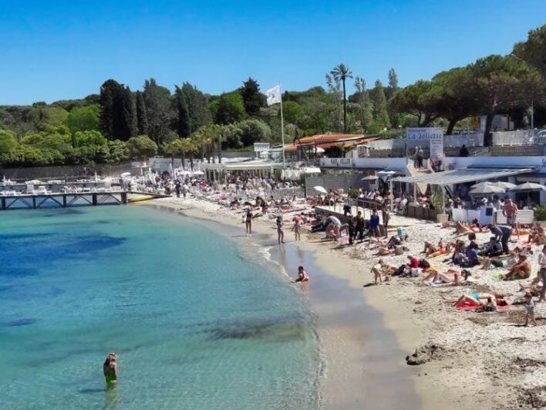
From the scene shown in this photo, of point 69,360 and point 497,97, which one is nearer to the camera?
point 69,360

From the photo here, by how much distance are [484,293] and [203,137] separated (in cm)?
6236

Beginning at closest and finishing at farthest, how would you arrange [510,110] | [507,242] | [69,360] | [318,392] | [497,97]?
1. [318,392]
2. [69,360]
3. [507,242]
4. [497,97]
5. [510,110]

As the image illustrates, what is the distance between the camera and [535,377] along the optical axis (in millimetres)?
11264

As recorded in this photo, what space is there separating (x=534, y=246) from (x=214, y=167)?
43513 mm

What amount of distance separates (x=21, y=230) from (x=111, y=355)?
35.1 metres

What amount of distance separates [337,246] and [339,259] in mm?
2505

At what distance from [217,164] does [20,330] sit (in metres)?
44.9

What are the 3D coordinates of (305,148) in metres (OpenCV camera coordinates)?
(2.97, -5.14, 61.80)

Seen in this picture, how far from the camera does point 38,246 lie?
36.2 meters

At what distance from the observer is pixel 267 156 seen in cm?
6477

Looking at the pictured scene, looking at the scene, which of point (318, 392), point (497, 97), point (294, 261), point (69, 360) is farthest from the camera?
point (497, 97)

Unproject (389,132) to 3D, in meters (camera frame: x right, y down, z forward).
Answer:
(11.26, -7.01, 65.88)

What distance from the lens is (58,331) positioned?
17.7 metres

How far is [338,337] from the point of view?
15.7 m

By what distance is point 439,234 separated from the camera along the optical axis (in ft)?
83.3

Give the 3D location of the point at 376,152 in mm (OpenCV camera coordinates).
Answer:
(7011, -3557, 46166)

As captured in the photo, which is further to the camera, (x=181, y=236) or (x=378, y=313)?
(x=181, y=236)

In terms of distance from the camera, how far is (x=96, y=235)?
40079 mm

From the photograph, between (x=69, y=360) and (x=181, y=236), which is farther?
(x=181, y=236)

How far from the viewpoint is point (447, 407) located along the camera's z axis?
35.7 ft

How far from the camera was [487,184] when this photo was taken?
26614mm

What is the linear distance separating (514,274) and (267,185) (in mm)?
32179
